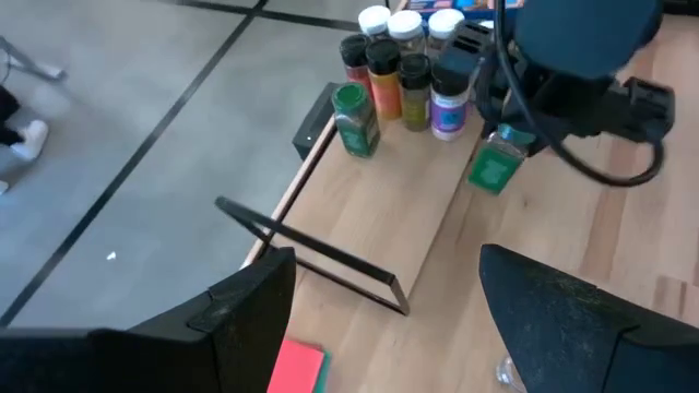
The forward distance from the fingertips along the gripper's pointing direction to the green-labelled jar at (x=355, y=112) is 33.9 cm.
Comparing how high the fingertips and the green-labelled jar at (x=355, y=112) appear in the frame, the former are lower.
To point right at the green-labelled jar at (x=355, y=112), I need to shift 0.7 cm left and 0.8 cm up.
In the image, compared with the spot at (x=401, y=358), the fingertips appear higher.
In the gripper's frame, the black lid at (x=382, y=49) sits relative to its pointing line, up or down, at 8.2 cm up.
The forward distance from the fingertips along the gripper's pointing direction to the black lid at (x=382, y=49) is 39.2 cm.
